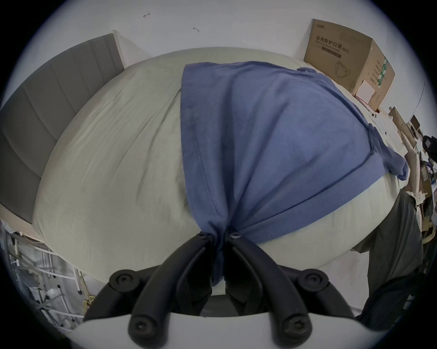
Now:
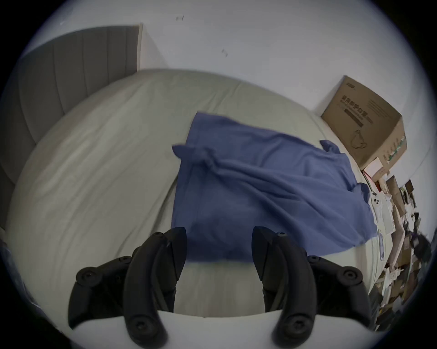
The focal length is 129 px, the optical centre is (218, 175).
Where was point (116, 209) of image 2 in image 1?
[143, 108]
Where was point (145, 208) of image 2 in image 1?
[162, 100]
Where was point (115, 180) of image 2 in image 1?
[140, 101]
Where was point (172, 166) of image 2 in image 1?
[176, 85]
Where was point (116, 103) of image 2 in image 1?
[122, 83]
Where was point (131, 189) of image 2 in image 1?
[152, 99]
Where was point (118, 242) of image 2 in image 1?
[145, 117]
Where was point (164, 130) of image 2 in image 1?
[166, 78]
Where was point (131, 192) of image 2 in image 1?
[152, 100]
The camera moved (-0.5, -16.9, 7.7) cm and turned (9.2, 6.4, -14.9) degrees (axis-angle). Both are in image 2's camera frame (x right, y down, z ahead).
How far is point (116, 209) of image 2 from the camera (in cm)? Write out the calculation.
Match in image 1: (143, 108)
Lens distortion: too large to triangulate
Depth by eye ~ 12.1 cm
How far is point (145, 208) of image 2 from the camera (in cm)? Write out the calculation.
Match in image 1: (162, 100)
Lens distortion: too large to triangulate
Depth by eye ~ 13.4 cm
